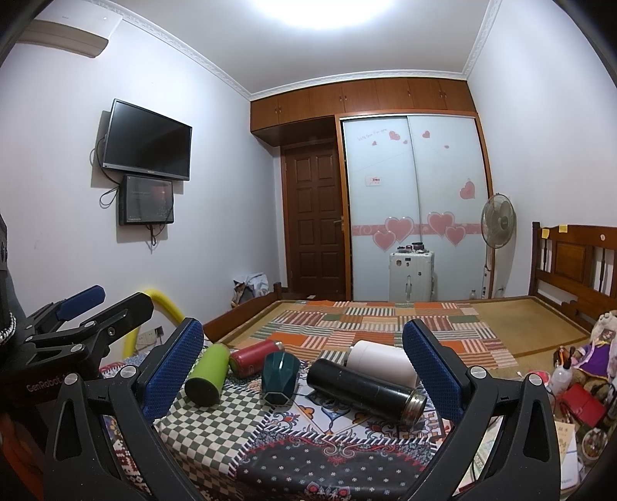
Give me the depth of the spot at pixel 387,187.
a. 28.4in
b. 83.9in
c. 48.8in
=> b.
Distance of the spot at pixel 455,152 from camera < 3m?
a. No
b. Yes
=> b.
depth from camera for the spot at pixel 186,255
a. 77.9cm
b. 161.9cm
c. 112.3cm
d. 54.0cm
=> b.
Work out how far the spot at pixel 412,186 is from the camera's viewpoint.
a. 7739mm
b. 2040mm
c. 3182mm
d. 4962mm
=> b.
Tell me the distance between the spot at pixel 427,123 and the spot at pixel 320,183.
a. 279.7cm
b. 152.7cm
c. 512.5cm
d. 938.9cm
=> b.
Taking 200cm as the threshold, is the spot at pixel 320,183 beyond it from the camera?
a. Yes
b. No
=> a.
